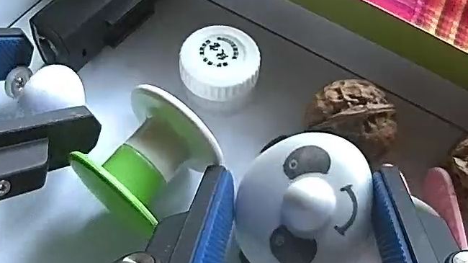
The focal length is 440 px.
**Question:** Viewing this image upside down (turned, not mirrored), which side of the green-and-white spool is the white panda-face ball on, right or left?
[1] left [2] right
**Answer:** 1

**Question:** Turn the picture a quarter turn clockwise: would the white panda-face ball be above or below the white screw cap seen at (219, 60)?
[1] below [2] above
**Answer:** 1

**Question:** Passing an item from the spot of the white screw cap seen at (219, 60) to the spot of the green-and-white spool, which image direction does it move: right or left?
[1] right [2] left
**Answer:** 2

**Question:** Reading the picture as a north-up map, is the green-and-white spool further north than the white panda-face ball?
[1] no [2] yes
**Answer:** 2

